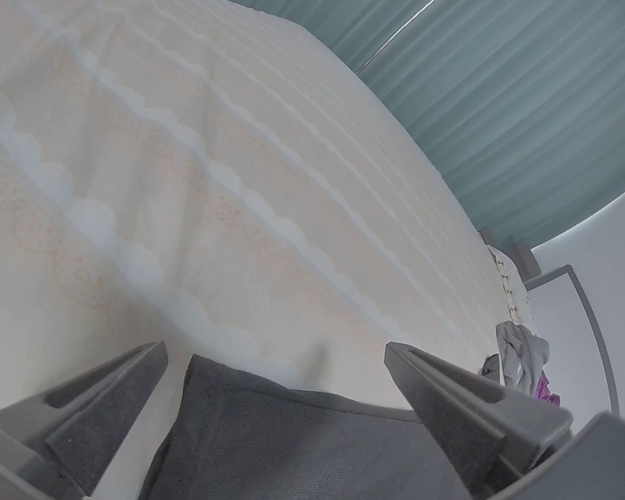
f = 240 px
Q1. What depth does the camera see the point at [219, 259] at?
A) 53 millimeters
B) 112 millimeters
C) 238 millimeters
A1. B

Q2. What depth does the camera see the point at [417, 198] at?
A) 450 millimeters
B) 229 millimeters
A2. A

Q3. What depth does the camera see the point at [160, 140] at?
A) 58 millimeters
B) 112 millimeters
A3. B

Q4. What depth does the camera see the point at [414, 97] at?
A) 1114 millimeters
B) 690 millimeters
A4. A

Q5. What depth does the camera see the point at [220, 154] at?
A) 141 millimeters
B) 98 millimeters
A5. A

